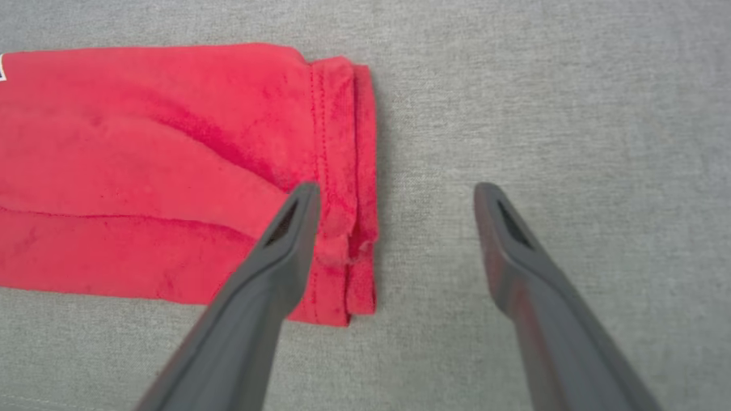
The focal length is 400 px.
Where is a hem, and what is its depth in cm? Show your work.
Position in the image: (339, 150)
Edge pixels: (318, 322), (340, 57)
Size in the image = sqrt((340 - 318)^2 + (322 - 57)^2) = 266 px
True size ≈ 11.7 cm
Depth = focal length * true size / size in the image = 400 * 11.7 / 266 = 17.6 cm
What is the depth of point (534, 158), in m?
0.178
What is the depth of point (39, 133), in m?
0.203
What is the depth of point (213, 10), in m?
0.226
